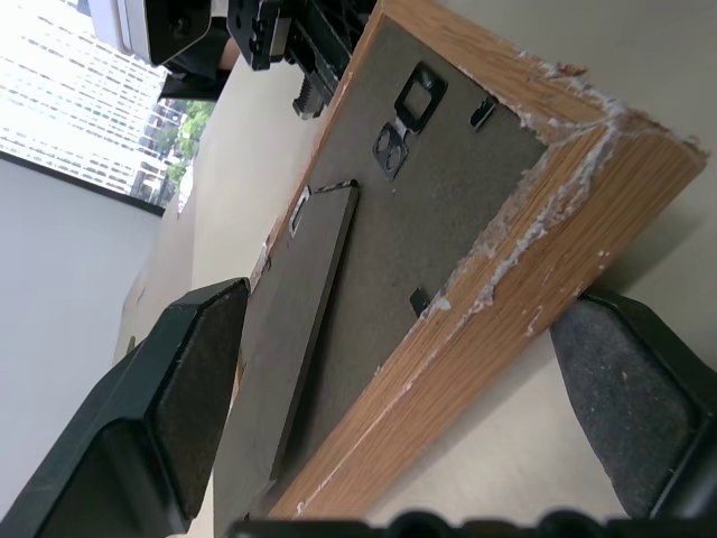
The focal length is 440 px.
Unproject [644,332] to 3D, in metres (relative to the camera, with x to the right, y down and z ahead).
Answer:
(0.047, 0.010, 0.071)

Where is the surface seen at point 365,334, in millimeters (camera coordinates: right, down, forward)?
(2, 15, 105)

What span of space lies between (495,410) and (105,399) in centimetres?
8.1

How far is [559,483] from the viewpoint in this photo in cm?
8.4

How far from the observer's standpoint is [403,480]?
0.12m

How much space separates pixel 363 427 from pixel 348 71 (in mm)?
128

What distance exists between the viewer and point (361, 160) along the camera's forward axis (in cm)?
14.0

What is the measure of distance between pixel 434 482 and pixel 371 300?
0.05 metres

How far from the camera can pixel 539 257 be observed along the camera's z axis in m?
0.08

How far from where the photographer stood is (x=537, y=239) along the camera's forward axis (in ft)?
0.24

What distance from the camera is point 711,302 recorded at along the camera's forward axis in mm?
73

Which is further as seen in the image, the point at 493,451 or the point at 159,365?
the point at 493,451

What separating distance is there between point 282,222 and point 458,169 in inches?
4.29

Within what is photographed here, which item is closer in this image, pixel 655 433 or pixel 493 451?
pixel 655 433

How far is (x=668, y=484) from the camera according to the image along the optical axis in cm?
6.3

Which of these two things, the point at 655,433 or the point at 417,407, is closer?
the point at 655,433

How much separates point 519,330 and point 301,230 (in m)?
0.10

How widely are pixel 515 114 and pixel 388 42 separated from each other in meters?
0.08

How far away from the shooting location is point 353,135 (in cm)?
15.1

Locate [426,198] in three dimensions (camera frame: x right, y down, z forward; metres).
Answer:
(0.016, -0.017, 0.101)

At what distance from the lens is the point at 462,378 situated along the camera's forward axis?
90 millimetres
